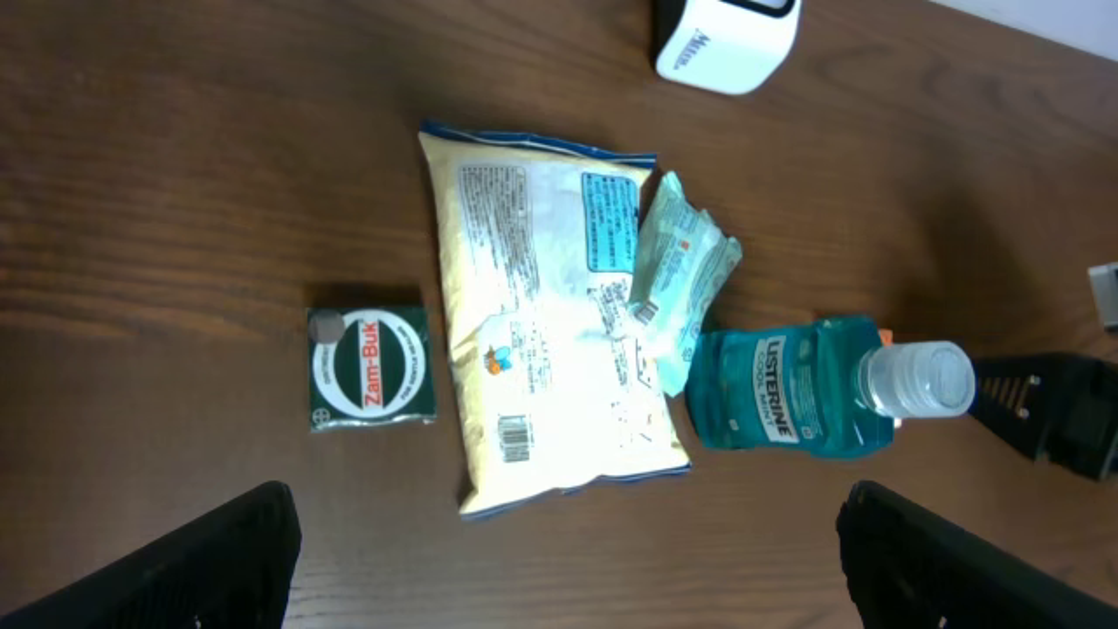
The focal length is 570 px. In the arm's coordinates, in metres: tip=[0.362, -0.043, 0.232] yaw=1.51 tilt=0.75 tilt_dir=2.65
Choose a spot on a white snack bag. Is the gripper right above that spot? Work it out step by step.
White snack bag: at (556, 383)
Going straight down, the gripper lands at: (405, 458)
Gap right in the picture ≈ 0.072 m
Gap up in the picture ≈ 0.040 m
Picture right, in the arm's axes = (cos(yaw), sin(yaw)) = (cos(1.51), sin(1.51)) = (0.061, 0.998)
Picture up, in the arm's axes = (-sin(yaw), cos(yaw)) = (-0.998, 0.061)
Move = gap right * picture right + gap up * picture up = 0.072 * (0.061, 0.998) + 0.040 * (-0.998, 0.061) = (-0.036, 0.074) m
New position = tip + move = (0.362, -0.043) + (-0.036, 0.074) = (0.326, 0.031) m
Distance to move = sqrt((-0.036)^2 + 0.074^2) = 0.082 m
Lined up (within 0.02 m)? 0.082 >= 0.02, so no
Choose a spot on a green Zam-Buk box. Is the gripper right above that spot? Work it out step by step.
Green Zam-Buk box: at (367, 341)
Going straight down, the gripper lands at: (405, 458)
Gap right in the picture ≈ -0.026 m
Gap up in the picture ≈ 0.060 m
Picture right, in the arm's axes = (cos(yaw), sin(yaw)) = (cos(1.51), sin(1.51)) = (0.061, 0.998)
Picture up, in the arm's axes = (-sin(yaw), cos(yaw)) = (-0.998, 0.061)
Move = gap right * picture right + gap up * picture up = -0.026 * (0.061, 0.998) + 0.060 * (-0.998, 0.061) = (-0.061, -0.022) m
New position = tip + move = (0.362, -0.043) + (-0.061, -0.022) = (0.301, -0.065) m
Distance to move = sqrt((-0.061)^2 + (-0.022)^2) = 0.065 m
Lined up (within 0.02 m)? 0.065 >= 0.02, so no
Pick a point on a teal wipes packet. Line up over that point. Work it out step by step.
Teal wipes packet: at (689, 255)
Going straight down, the gripper lands at: (405, 458)
Gap right in the picture ≈ 0.162 m
Gap up in the picture ≈ 0.125 m
Picture right, in the arm's axes = (cos(yaw), sin(yaw)) = (cos(1.51), sin(1.51)) = (0.061, 0.998)
Picture up, in the arm's axes = (-sin(yaw), cos(yaw)) = (-0.998, 0.061)
Move = gap right * picture right + gap up * picture up = 0.162 * (0.061, 0.998) + 0.125 * (-0.998, 0.061) = (-0.115, 0.169) m
New position = tip + move = (0.362, -0.043) + (-0.115, 0.169) = (0.247, 0.126) m
Distance to move = sqrt((-0.115)^2 + 0.169^2) = 0.204 m
Already lined up (within 0.02 m)? 0.204 >= 0.02, so no
